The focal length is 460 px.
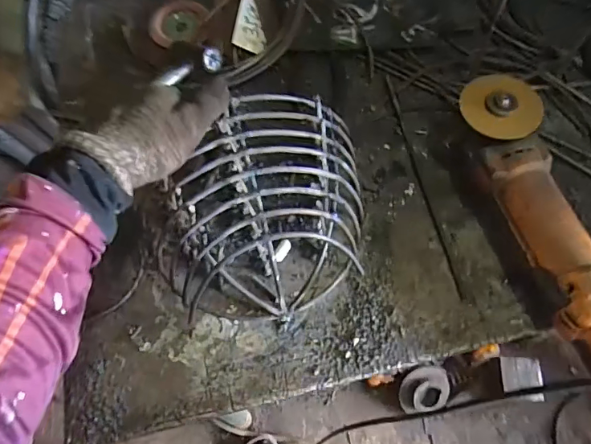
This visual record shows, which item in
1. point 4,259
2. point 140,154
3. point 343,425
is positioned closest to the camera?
point 4,259

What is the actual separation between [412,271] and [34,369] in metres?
0.338

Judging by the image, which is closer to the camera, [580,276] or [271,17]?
[580,276]

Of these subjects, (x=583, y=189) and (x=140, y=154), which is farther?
(x=583, y=189)

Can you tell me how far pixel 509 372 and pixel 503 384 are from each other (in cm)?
3.5

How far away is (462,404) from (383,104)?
0.941 m

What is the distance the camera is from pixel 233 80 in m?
0.561

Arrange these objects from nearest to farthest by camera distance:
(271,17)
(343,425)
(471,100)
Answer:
1. (471,100)
2. (271,17)
3. (343,425)

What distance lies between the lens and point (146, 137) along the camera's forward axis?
357 mm

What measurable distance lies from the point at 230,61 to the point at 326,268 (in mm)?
285

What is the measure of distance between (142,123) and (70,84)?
297 millimetres

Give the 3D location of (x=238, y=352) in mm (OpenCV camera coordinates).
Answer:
(-53, 121, 430)

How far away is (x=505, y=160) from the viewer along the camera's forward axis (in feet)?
1.460

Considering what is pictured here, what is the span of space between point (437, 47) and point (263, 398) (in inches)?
18.28

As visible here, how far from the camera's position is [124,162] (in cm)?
34.5

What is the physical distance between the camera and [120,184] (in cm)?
34.0

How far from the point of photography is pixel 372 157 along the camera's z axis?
21.07 inches

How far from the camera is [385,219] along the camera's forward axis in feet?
1.633

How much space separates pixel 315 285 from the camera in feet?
1.518

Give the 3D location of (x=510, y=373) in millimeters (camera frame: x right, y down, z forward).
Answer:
(542, 382, 1166)

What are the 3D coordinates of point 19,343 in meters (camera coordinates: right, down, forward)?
(-0.161, 0.071, 0.271)

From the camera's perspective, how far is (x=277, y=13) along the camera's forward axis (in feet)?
1.996

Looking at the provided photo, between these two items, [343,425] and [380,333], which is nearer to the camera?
[380,333]
